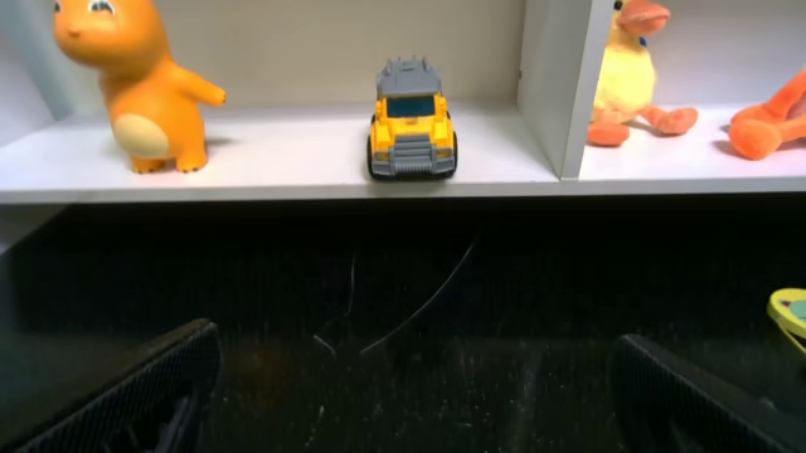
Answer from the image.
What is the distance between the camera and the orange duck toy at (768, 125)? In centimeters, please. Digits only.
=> 28.7
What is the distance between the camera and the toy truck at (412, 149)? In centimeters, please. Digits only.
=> 26.6
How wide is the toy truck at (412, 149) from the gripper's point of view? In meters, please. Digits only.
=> 0.053
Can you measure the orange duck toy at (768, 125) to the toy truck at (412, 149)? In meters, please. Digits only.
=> 0.255
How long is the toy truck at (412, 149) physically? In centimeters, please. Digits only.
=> 8.3
